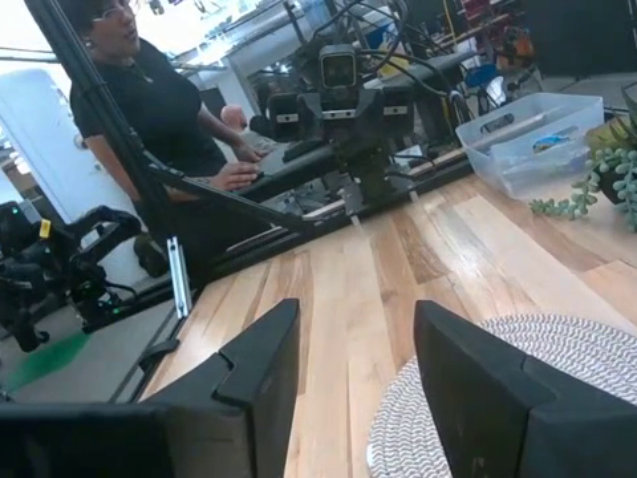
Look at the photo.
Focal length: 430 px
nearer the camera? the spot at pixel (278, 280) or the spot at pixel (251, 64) spot at pixel (278, 280)
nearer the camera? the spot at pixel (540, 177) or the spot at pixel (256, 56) spot at pixel (540, 177)
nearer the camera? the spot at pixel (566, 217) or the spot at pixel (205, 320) spot at pixel (566, 217)
